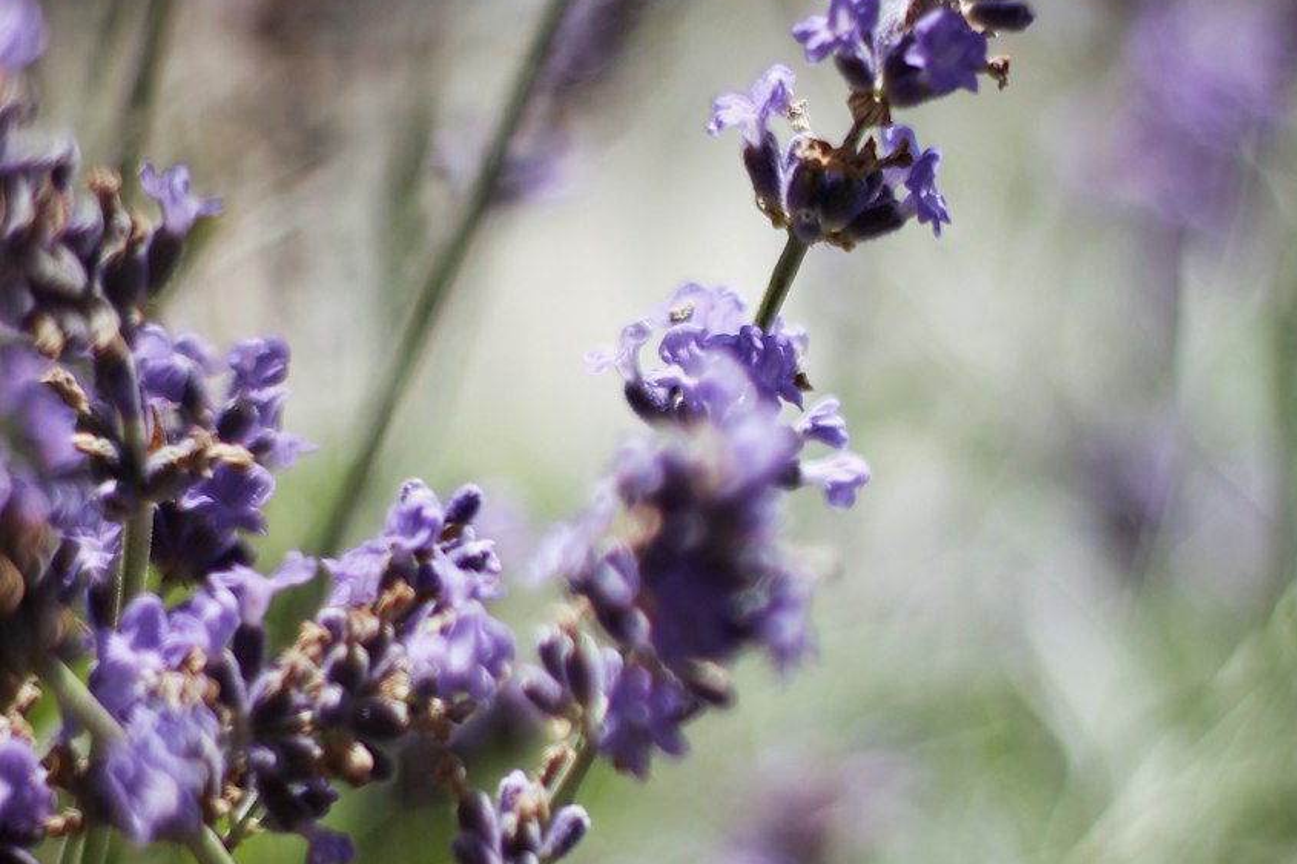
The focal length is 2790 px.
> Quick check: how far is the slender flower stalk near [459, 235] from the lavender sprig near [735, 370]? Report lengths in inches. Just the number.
4.1
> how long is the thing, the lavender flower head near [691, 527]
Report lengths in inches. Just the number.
1.4
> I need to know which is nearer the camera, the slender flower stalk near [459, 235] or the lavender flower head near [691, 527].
lavender flower head
